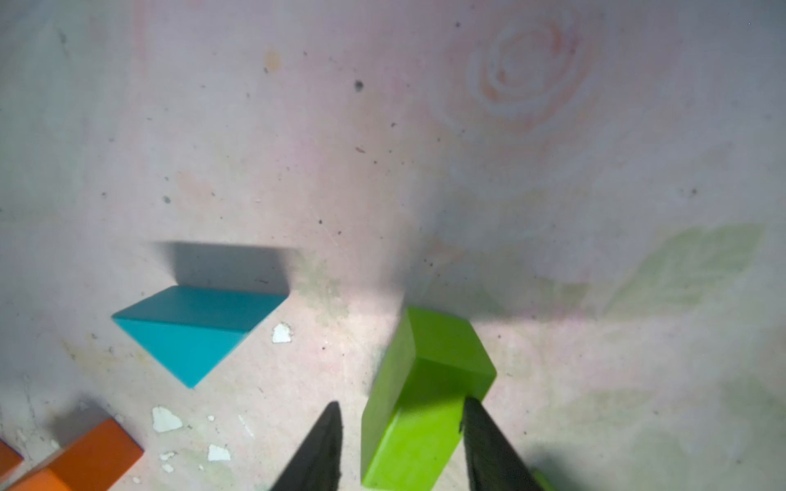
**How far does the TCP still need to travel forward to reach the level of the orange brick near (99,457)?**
1.1 inches

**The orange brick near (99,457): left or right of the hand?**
Left

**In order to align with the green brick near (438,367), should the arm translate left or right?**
Right

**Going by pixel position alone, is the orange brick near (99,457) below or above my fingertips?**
Below

